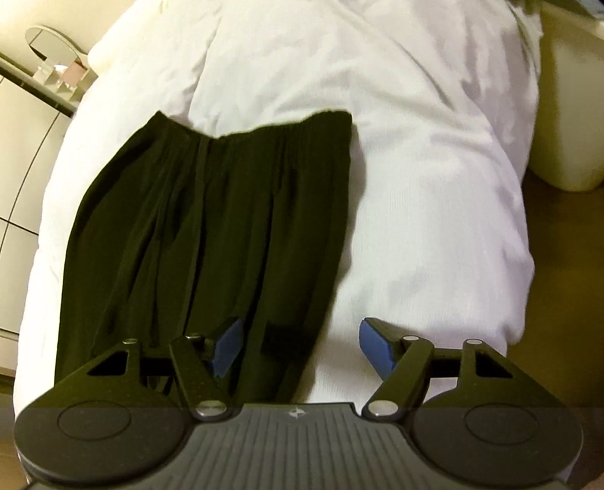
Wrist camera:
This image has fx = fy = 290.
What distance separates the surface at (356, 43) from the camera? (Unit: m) 0.213 metres
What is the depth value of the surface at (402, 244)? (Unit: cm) 16.5 centimetres
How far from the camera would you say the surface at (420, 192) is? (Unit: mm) 170 millimetres
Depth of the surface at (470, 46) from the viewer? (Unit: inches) 7.2 inches
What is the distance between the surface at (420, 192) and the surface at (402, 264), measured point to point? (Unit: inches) 1.9 inches
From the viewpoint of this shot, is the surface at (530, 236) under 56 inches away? yes
